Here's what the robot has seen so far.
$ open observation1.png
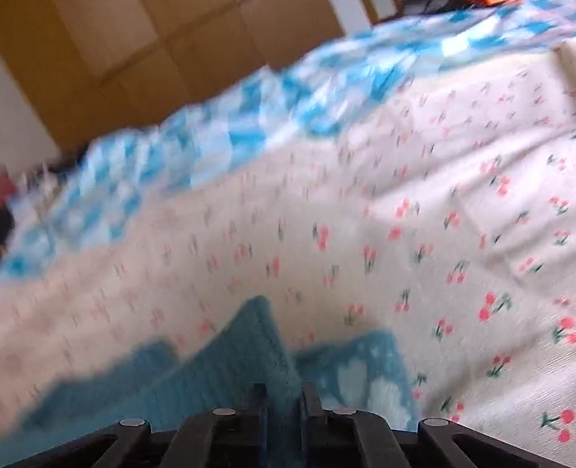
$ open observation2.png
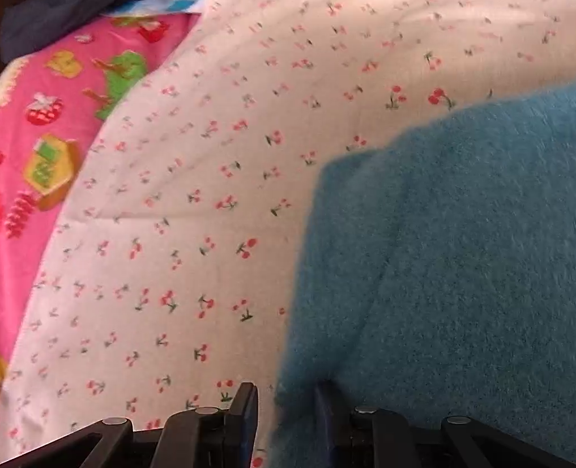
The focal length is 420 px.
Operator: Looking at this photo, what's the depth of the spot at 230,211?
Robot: About 0.9 ft.
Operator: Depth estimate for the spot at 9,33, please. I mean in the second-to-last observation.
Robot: About 5.7 ft.
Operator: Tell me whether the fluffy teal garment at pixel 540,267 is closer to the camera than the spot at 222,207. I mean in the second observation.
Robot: Yes.
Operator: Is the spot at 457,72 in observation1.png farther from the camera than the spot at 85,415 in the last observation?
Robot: Yes.
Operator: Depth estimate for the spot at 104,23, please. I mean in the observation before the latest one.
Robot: About 6.0 ft.
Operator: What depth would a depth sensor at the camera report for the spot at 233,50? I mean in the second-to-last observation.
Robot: About 6.5 ft.
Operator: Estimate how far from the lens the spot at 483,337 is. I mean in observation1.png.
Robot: About 0.6 ft.
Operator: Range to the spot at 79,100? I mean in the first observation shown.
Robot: About 6.6 ft.
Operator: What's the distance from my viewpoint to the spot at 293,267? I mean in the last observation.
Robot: About 0.7 ft.
